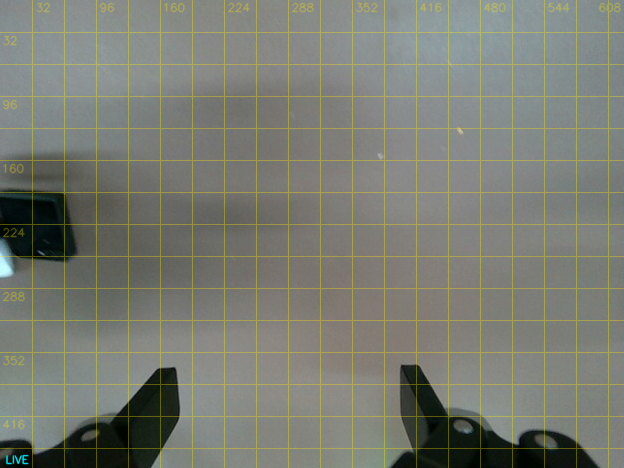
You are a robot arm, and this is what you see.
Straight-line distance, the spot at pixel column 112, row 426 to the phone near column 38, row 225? About 41.4 cm.
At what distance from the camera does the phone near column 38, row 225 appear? About 42.9 cm.
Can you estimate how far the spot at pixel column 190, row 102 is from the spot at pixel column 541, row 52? About 33.2 cm.
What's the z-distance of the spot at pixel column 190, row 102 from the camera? About 37.7 cm.
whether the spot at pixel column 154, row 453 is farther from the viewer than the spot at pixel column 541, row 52 No.
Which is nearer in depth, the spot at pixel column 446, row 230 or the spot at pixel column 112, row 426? The spot at pixel column 112, row 426.
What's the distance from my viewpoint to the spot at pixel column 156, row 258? About 45.5 cm.
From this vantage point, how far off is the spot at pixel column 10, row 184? About 42.9 cm.
